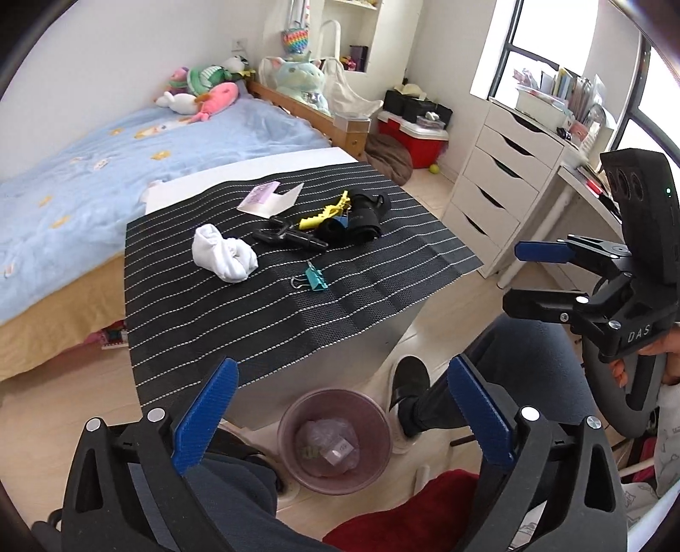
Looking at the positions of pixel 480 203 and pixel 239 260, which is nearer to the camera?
pixel 239 260

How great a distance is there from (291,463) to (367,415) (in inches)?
7.21

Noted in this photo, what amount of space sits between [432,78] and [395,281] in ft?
6.004

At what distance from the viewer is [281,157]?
0.438 m

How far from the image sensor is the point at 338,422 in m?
0.576

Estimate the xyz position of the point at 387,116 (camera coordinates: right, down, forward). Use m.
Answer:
(0.287, -1.118, 1.421)

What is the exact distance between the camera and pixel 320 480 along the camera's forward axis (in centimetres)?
45.9

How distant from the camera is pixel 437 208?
132.3 centimetres

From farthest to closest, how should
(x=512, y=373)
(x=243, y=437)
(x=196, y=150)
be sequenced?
(x=196, y=150) > (x=243, y=437) > (x=512, y=373)

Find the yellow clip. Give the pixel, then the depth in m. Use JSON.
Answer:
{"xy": [327, 212], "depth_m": 0.319}

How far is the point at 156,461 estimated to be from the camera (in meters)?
0.044

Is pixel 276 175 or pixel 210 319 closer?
pixel 210 319

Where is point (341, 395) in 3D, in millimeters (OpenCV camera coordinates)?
(-4, 214, 487)

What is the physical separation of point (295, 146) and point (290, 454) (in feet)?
2.188

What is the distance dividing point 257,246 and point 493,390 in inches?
10.31

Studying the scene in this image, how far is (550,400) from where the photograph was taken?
0.188m

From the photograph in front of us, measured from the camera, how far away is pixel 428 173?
1582 mm

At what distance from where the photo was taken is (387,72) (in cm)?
126.4
